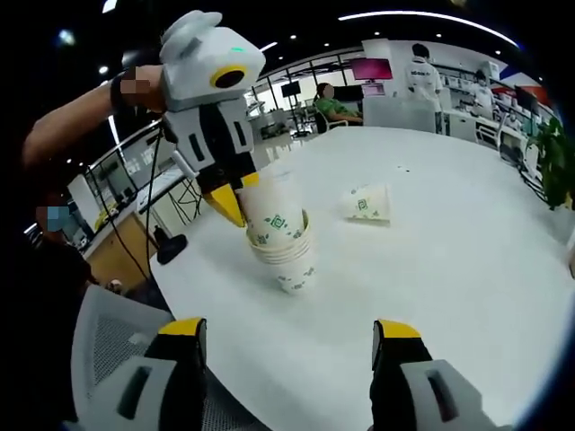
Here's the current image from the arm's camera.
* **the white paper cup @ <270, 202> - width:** 59 millimeters
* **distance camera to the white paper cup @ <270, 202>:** 174 millimeters
